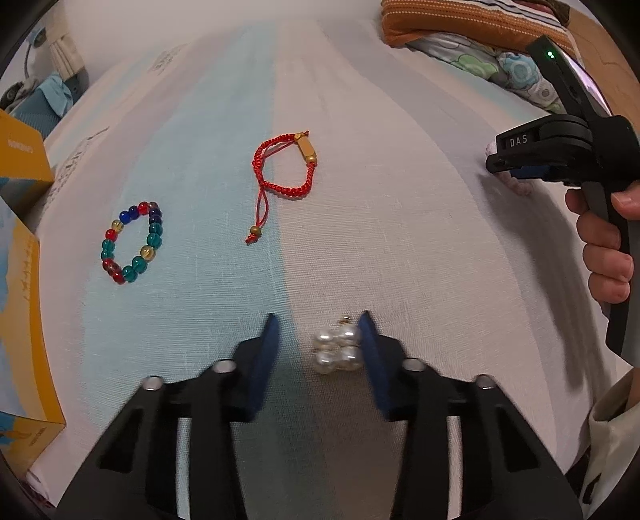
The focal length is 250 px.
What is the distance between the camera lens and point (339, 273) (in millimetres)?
129

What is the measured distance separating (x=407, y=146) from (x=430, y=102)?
0.497 ft

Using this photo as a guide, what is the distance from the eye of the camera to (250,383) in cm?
7.1

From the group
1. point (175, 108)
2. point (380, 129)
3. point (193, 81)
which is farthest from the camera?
point (193, 81)

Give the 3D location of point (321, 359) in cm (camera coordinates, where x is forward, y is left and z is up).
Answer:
(10.5, -0.2, -4.3)

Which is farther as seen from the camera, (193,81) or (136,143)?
(193,81)

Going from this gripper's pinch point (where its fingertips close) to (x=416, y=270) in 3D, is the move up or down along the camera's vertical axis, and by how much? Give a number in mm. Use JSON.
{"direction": "up", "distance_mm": 31}

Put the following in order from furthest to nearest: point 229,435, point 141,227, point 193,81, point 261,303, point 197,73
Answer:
point 197,73 > point 193,81 > point 141,227 > point 261,303 > point 229,435

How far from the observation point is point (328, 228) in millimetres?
141

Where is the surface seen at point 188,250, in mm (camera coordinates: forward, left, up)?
(136, 79, 8)

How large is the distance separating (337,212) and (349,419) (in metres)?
0.12

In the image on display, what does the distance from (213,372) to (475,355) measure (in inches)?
5.01

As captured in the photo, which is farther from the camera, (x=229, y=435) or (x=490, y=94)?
(x=490, y=94)

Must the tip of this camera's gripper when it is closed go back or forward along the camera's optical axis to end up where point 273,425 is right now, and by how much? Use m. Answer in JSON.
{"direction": "back", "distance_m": 0.036}

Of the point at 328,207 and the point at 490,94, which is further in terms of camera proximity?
the point at 490,94

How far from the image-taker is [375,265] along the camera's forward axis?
5.14 inches

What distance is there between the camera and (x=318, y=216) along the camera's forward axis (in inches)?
5.73

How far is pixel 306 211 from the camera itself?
0.15 meters

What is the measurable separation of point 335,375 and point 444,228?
0.11 m

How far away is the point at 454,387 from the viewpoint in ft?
0.22

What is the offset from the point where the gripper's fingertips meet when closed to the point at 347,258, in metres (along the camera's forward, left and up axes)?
(0.002, -0.016, 0.038)

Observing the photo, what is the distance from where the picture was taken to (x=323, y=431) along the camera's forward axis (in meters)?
0.09

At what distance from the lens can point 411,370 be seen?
0.07 metres

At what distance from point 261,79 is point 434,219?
0.34 m

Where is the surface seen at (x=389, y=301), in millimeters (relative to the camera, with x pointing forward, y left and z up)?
(122, -37, -20)

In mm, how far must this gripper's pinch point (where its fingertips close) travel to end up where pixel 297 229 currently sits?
57

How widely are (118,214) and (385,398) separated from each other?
226mm
